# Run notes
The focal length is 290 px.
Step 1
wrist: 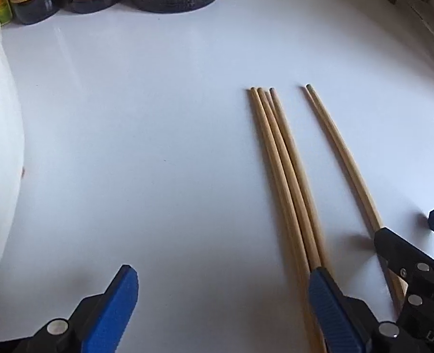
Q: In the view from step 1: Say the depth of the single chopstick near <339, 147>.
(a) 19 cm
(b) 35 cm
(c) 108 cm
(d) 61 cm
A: (a)
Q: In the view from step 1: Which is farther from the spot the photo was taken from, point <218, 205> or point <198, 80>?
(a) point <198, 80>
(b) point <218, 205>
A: (a)
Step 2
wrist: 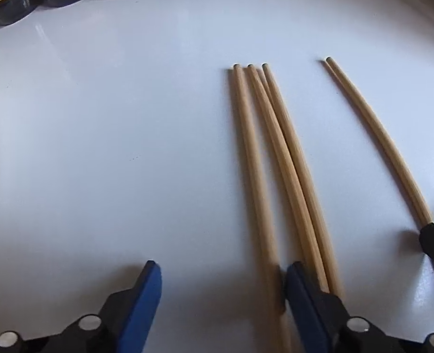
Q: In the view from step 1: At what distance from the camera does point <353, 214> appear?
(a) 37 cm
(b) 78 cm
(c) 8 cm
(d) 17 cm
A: (d)
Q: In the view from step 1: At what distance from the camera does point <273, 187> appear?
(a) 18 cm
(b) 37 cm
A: (a)
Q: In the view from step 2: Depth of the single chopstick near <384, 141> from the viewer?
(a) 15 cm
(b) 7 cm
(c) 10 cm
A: (a)
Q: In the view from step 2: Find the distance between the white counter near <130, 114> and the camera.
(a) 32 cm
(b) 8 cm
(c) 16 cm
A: (c)
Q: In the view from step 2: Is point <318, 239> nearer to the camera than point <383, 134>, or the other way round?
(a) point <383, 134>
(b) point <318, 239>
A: (b)
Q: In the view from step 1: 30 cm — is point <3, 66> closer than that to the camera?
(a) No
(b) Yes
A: (b)
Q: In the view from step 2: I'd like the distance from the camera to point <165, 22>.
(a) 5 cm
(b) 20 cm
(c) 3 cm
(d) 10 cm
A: (b)
